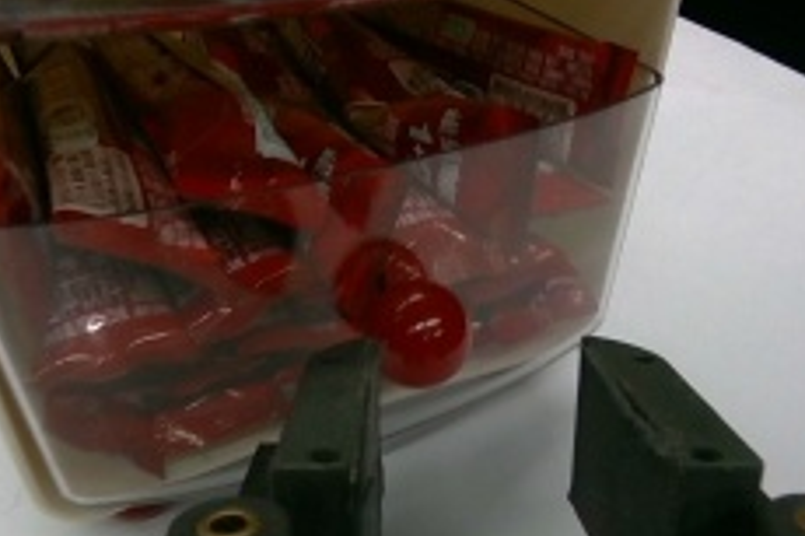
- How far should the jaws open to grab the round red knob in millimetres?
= 12
